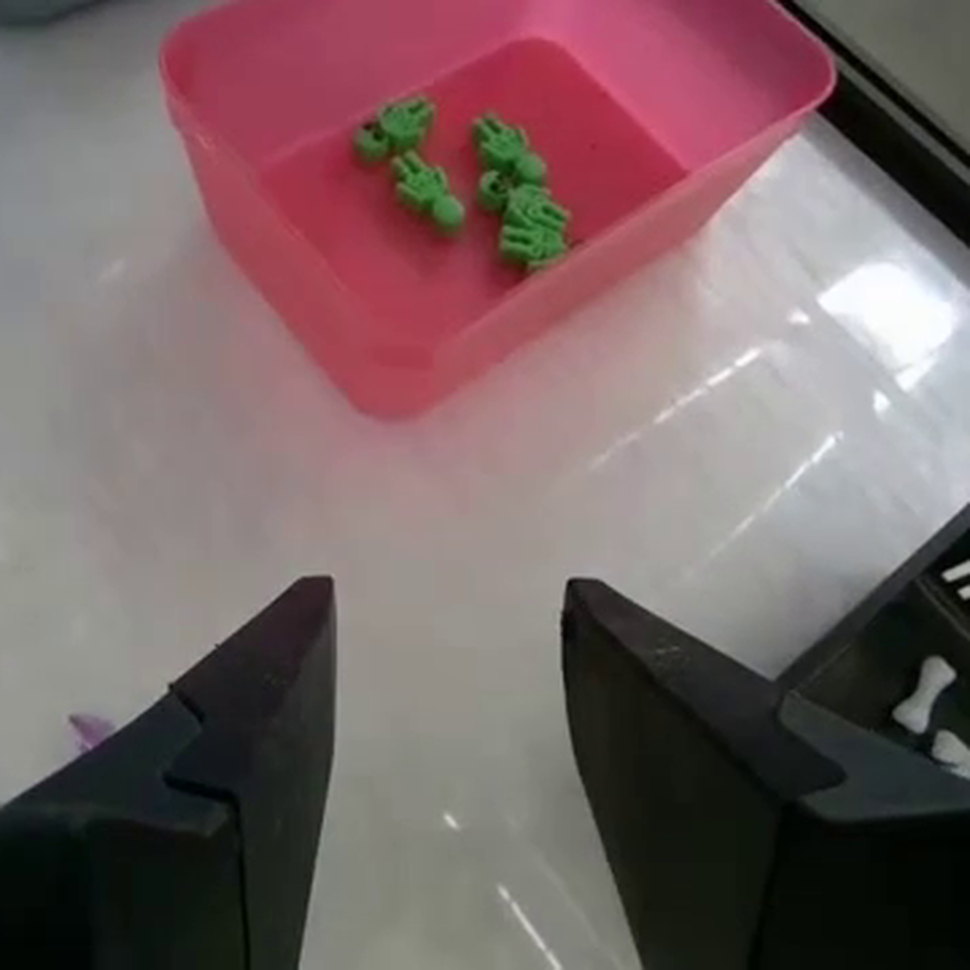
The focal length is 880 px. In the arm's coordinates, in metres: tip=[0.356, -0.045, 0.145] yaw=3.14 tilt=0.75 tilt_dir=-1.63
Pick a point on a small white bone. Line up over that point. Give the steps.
Small white bone: pixel (939, 674)
Where the gripper would land: (394, 747)
Error right in the image ≈ 0.168 m
Error up in the image ≈ 0.022 m
Image right, in the arm's axes = (cos(yaw), sin(yaw)) = (cos(3.14), sin(3.14)) = (-1.000, 0.002)
Image up, in the arm's axes = (-sin(yaw), cos(yaw)) = (-0.002, -1.000)
Move = error right · image right + error up · image up = 0.168 · (-1.000, 0.002) + 0.022 · (-0.002, -1.000) = (-0.168, -0.022) m
New position = tip + move = (0.356, -0.045) + (-0.168, -0.022) = (0.188, -0.067) m
Length of the move = √((-0.168)² + (-0.022)²) = 0.169 m
Lined up before moving (within 0.02 m)? 0.169 ≥ 0.02, so no
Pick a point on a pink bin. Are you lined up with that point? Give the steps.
Pink bin: pixel (656, 90)
Where the gripper would land: (394, 747)
Error right in the image ≈ 0.099 m
Error up in the image ≈ 0.237 m
Image right, in the arm's axes = (cos(yaw), sin(yaw)) = (cos(3.14), sin(3.14)) = (-1.000, 0.002)
Image up, in the arm's axes = (-sin(yaw), cos(yaw)) = (-0.002, -1.000)
Move = error right · image right + error up · image up = 0.099 · (-1.000, 0.002) + 0.237 · (-0.002, -1.000) = (-0.099, -0.237) m
New position = tip + move = (0.356, -0.045) + (-0.099, -0.237) = (0.257, -0.282) m
Length of the move = √((-0.099)² + (-0.237)²) = 0.257 m
Lined up (within 0.02 m)? 0.257 ≥ 0.02, so no
